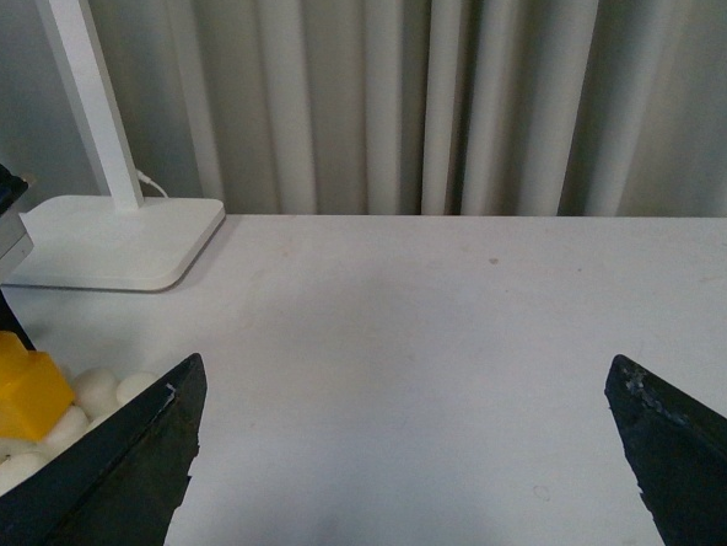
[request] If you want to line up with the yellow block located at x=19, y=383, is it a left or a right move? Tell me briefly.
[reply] Hmm, left.
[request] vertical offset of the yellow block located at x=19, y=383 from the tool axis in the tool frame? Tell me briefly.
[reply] You'd move 4.0 inches down.
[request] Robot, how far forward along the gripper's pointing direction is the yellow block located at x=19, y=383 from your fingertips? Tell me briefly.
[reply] Looks like 3.8 inches.
